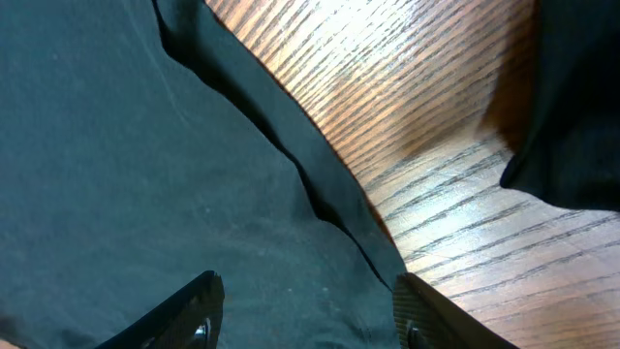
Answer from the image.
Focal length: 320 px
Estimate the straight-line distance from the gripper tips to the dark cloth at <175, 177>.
10 cm.
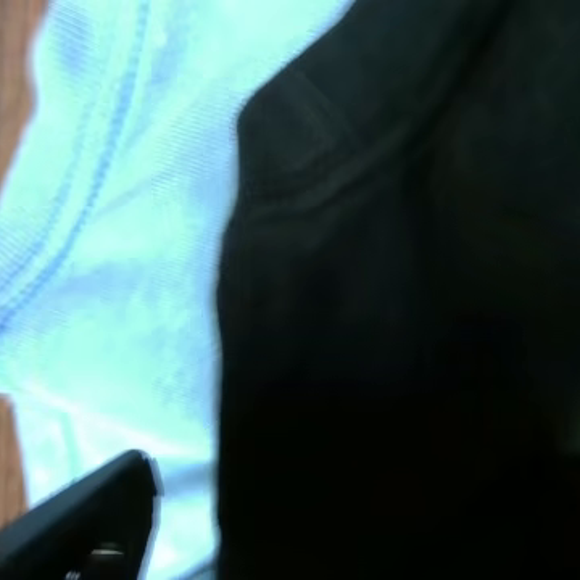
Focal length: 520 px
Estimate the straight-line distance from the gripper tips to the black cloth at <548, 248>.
6 cm.
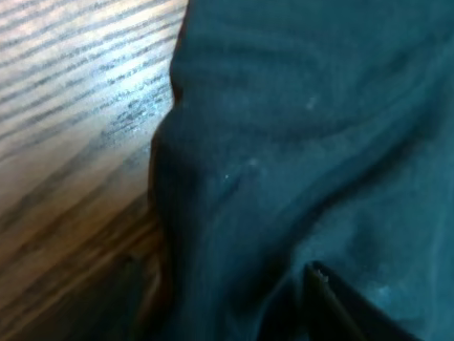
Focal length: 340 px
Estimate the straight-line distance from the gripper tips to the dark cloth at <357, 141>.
7 cm.
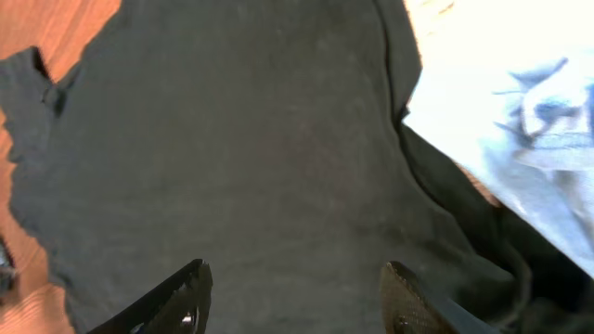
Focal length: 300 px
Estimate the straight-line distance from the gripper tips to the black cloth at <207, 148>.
20 cm.
